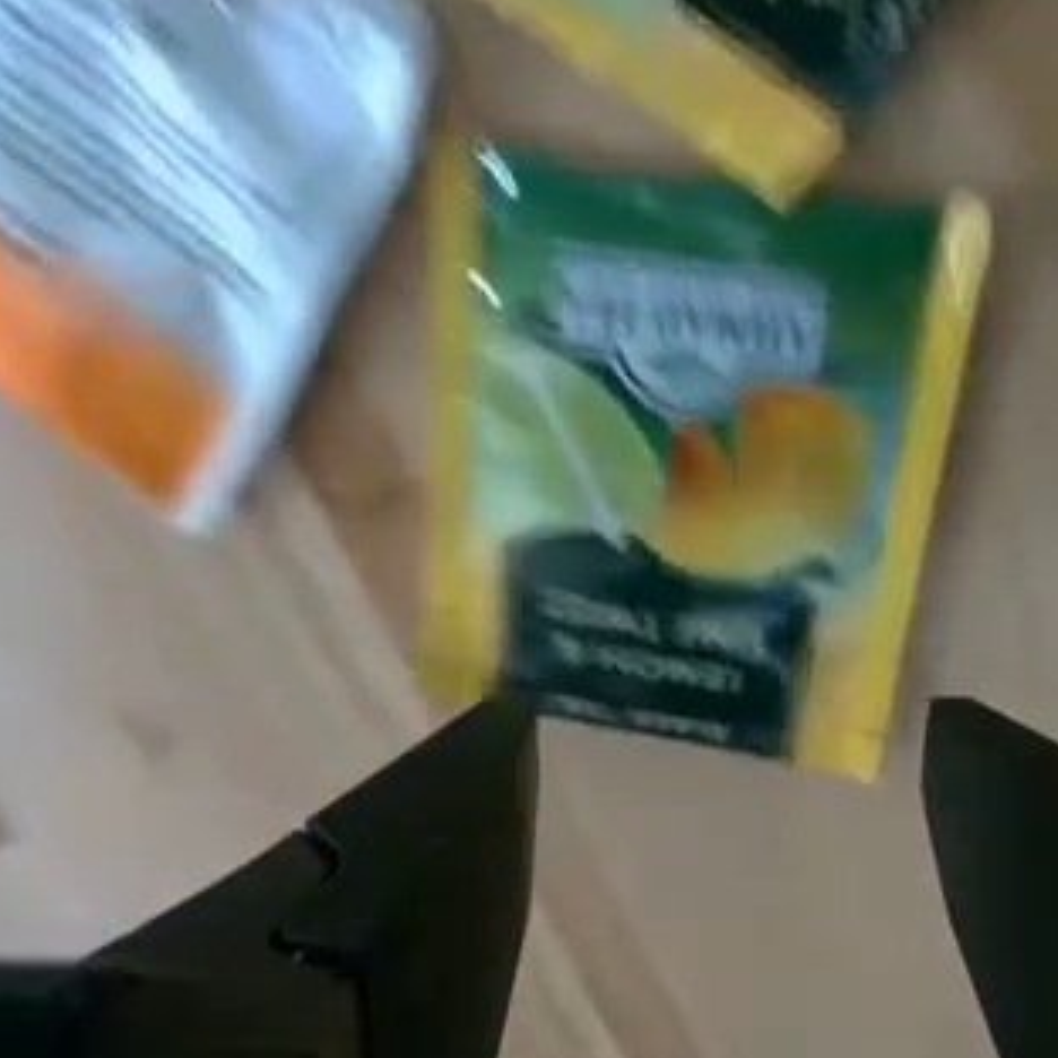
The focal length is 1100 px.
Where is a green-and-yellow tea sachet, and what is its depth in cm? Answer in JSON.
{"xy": [700, 350], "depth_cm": 13.2}
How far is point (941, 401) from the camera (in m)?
0.131
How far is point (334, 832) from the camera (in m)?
0.073
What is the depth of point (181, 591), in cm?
16.4
